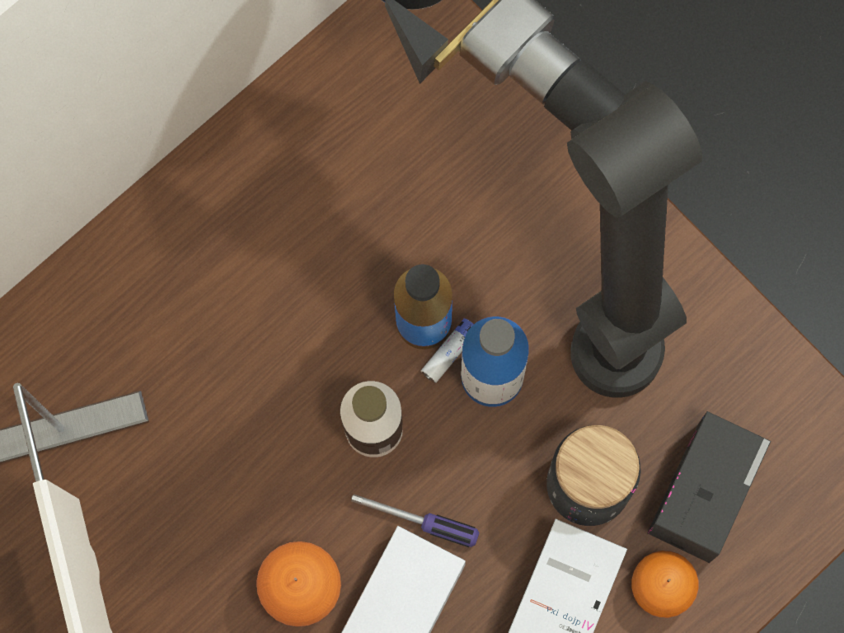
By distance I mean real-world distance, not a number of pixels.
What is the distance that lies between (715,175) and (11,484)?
109.7 centimetres

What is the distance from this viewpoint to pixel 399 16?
1638mm

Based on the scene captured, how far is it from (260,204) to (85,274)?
0.588 feet

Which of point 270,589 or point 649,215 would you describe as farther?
point 270,589

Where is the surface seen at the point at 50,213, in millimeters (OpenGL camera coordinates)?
(-339, 94, -1854)

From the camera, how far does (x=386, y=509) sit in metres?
1.868

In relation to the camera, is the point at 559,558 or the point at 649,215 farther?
the point at 559,558

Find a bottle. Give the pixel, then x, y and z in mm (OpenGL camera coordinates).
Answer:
(494, 361), at (63, -39, -1761)

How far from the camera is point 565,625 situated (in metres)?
1.788

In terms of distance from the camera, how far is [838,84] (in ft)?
8.639

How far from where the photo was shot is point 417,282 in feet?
5.787

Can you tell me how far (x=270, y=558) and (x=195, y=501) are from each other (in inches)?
4.33

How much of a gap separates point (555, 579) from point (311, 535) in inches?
9.29

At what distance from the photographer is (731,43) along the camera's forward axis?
2.647 m

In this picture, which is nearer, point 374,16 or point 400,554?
point 400,554

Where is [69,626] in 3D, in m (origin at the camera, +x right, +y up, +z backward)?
(-0.286, -0.252, -1.647)

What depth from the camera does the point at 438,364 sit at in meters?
1.893

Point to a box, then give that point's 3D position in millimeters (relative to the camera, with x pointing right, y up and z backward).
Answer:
[709, 487], at (256, -153, -1811)

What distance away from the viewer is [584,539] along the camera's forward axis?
180.5 centimetres
